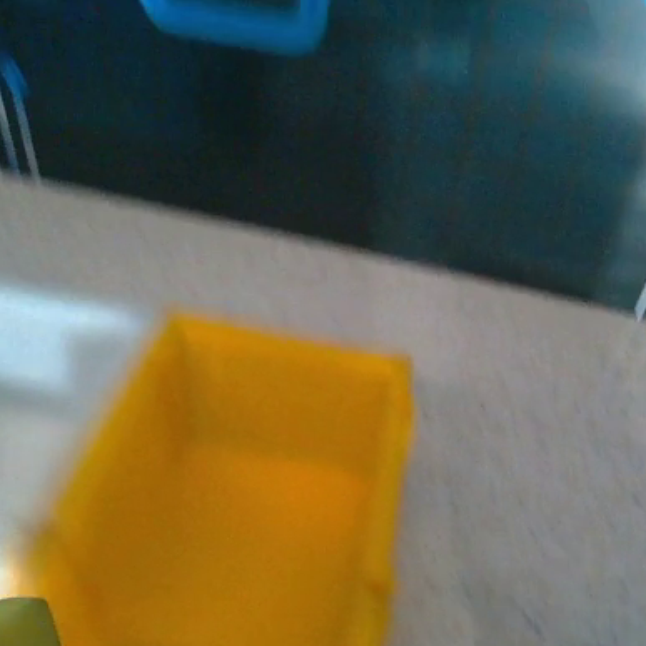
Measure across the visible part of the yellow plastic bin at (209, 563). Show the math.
Real span: about 12.0 cm
Opposite edges: (46, 524), (392, 579)
Span in pixels = sqrt((392 - 46)^2 + (579 - 524)^2) = 350 px
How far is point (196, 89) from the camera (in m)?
0.464
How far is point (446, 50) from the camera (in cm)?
41.0
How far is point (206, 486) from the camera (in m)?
0.331
